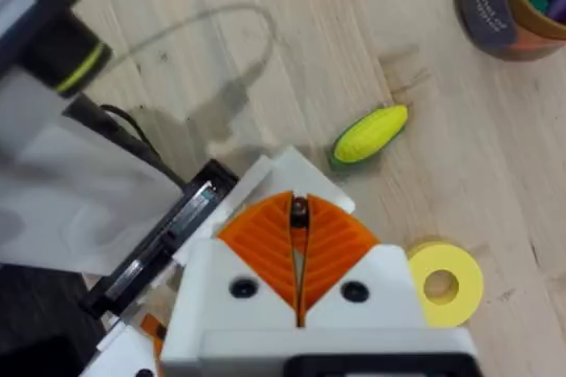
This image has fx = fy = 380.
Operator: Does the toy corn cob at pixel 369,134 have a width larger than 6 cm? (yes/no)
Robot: No
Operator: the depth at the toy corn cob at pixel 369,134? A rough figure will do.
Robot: Around 36 cm
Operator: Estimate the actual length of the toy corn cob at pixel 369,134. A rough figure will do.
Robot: Around 9 cm
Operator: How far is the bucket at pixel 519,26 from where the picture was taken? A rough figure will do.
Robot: Around 32 cm
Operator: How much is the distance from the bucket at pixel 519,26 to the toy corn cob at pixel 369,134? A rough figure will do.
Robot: Around 15 cm
